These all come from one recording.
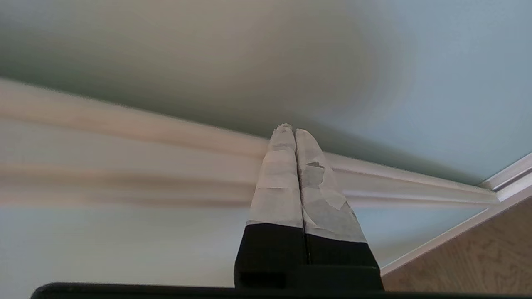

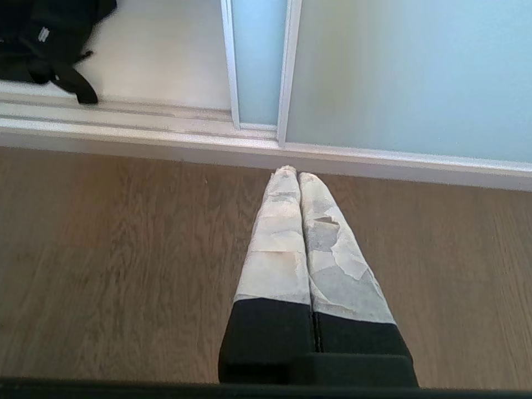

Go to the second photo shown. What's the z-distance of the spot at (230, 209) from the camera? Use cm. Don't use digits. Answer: seventy-nine centimetres
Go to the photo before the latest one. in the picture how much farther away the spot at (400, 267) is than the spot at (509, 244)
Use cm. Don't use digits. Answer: fourteen centimetres
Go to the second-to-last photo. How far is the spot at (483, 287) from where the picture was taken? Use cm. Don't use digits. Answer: fifty-seven centimetres
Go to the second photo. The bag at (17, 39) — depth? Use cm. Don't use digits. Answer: seventy-five centimetres
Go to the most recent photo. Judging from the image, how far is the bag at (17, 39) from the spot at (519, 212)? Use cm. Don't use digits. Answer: one hundred nineteen centimetres
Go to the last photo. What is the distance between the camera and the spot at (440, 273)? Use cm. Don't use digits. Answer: seventy-six centimetres
